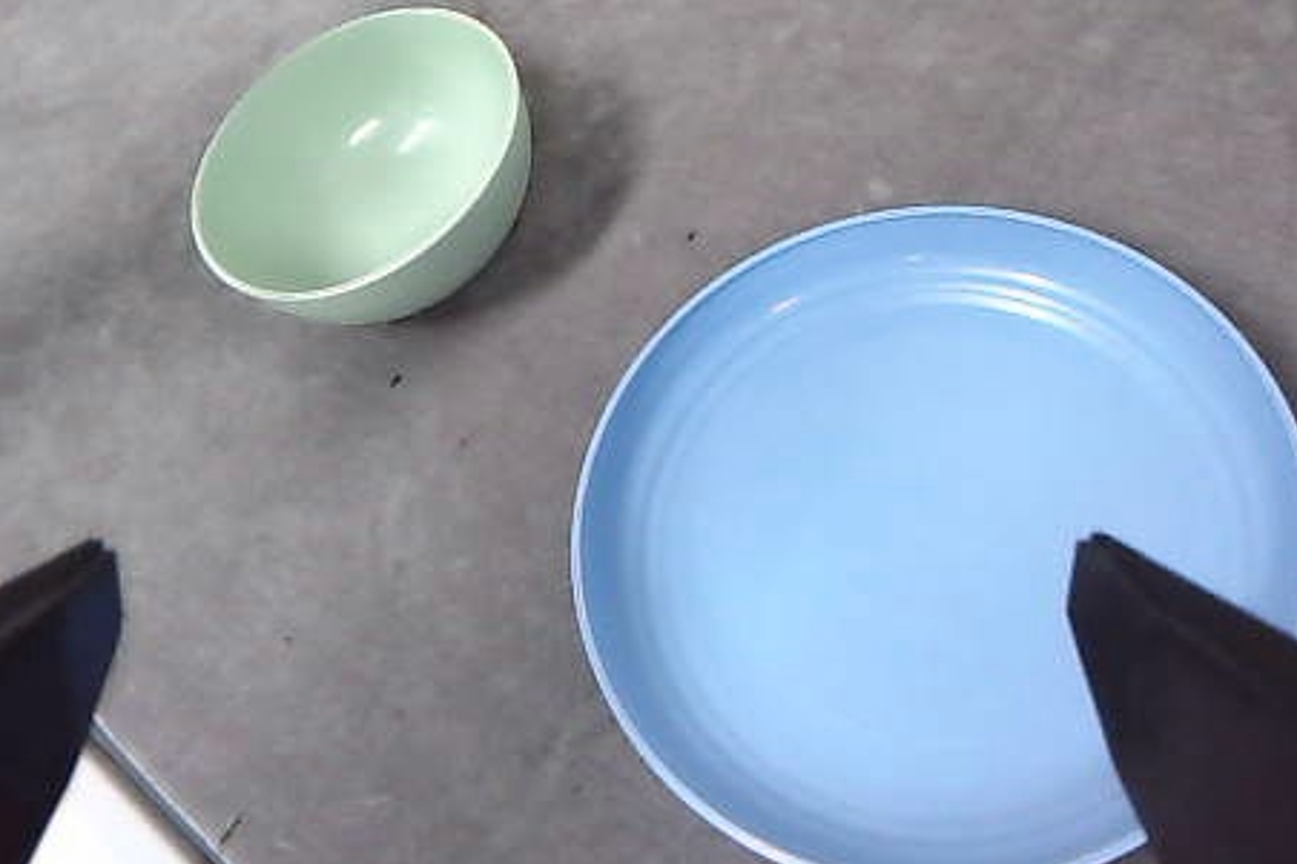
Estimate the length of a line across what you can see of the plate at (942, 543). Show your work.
Actual span ≈ 19.7 cm
Edges: (711, 821), (1157, 267)
Span in the image = √((1157 - 711)² + (821 - 267)²) = 711 px
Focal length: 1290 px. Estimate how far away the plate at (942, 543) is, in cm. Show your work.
Depth = focal length × actual span / span in the image = 1290 × 19.7 / 711 = 35.7 cm
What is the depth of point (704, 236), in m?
0.463
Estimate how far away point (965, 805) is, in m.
0.331
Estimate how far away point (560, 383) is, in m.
0.449
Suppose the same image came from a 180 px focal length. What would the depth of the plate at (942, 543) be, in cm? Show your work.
Depth = focal length × actual span / span in the image = 180 × 19.7 / 711 = 5.0 cm
